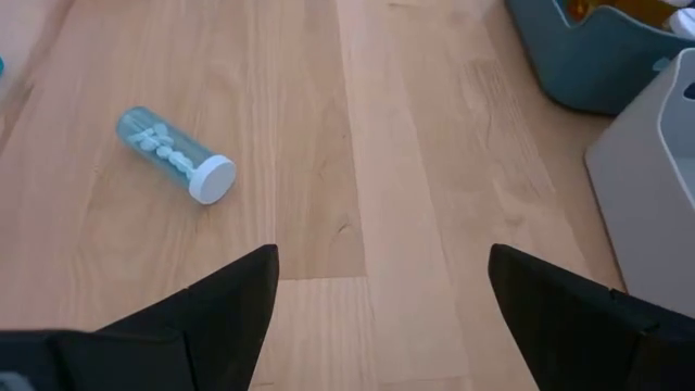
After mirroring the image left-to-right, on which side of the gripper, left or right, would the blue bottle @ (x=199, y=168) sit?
right

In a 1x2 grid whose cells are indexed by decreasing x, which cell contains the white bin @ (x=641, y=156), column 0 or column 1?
column 0

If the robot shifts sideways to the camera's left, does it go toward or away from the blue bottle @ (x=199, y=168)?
toward

